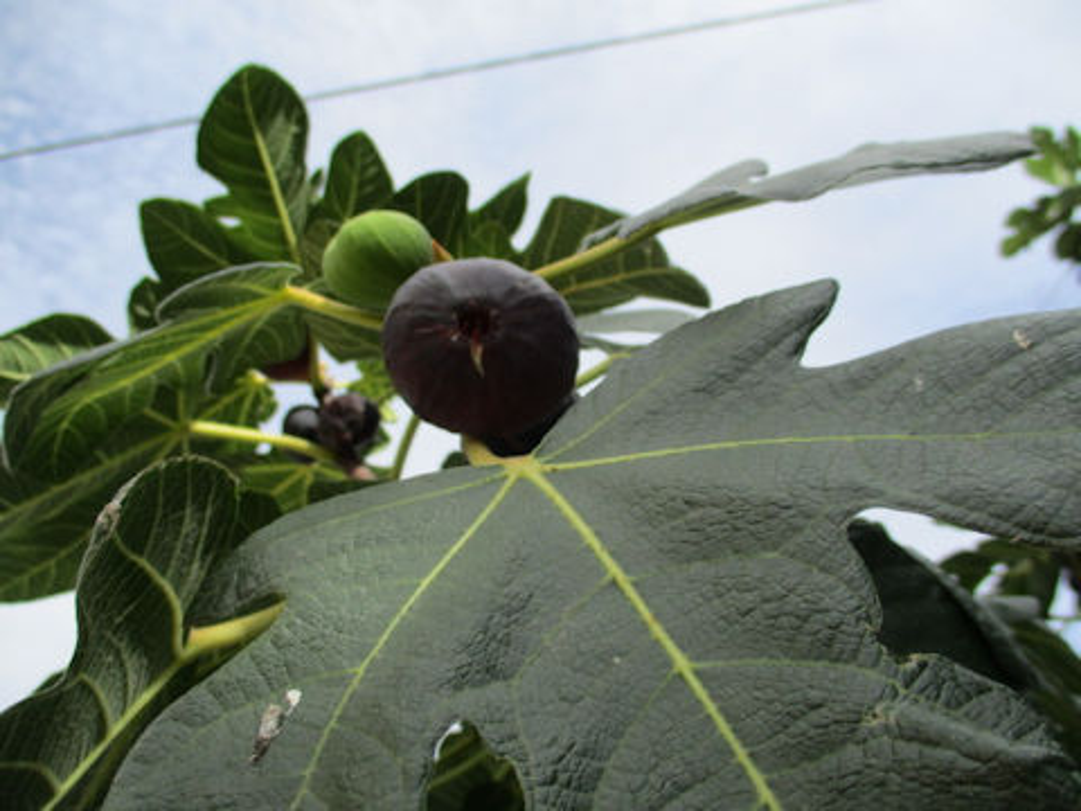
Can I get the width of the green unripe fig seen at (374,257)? 3.1cm
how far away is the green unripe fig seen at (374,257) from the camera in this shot 41.0cm
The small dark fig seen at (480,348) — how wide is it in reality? 4.5cm
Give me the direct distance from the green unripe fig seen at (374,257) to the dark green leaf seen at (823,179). 12.5cm
